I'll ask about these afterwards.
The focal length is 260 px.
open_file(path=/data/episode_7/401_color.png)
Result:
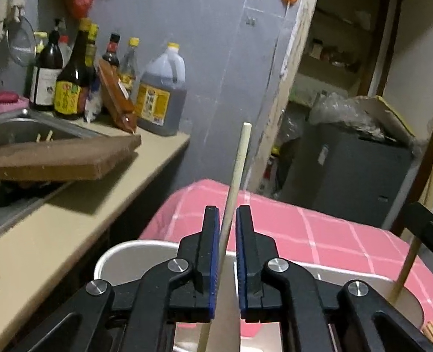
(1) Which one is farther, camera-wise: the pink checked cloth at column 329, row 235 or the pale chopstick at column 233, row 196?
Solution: the pink checked cloth
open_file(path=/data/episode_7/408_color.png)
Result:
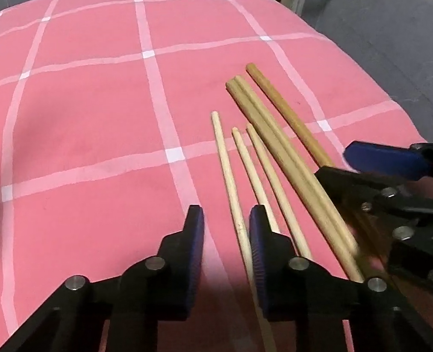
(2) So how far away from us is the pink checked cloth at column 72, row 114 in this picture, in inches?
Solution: 5.9in
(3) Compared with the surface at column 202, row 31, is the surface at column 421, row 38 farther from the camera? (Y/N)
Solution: Y
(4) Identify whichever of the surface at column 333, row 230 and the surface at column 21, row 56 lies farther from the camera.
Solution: the surface at column 21, row 56
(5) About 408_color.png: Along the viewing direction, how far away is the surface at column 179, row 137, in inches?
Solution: 5.9in
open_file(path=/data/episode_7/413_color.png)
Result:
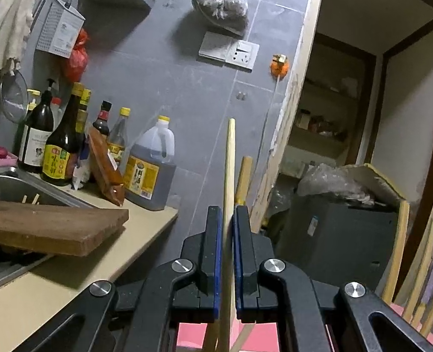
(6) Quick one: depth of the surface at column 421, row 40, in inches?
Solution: 45.4in
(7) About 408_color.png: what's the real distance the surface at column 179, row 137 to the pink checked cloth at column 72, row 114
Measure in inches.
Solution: 2.9in
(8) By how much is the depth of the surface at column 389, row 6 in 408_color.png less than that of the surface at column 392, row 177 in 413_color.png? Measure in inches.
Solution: 34.6in
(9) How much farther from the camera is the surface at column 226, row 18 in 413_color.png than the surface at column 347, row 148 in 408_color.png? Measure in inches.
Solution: 19.9in
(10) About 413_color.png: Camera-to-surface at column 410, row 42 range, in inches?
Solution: 50.6in
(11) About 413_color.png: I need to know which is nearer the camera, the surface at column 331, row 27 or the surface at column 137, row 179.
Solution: the surface at column 137, row 179
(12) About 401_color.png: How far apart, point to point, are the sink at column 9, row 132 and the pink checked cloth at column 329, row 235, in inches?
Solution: 29.5in
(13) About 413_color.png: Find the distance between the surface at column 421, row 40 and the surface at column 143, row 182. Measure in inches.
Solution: 71.9in
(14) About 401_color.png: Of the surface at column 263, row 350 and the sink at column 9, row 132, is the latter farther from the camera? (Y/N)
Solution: Y
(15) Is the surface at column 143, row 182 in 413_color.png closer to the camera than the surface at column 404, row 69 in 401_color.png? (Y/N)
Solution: Y
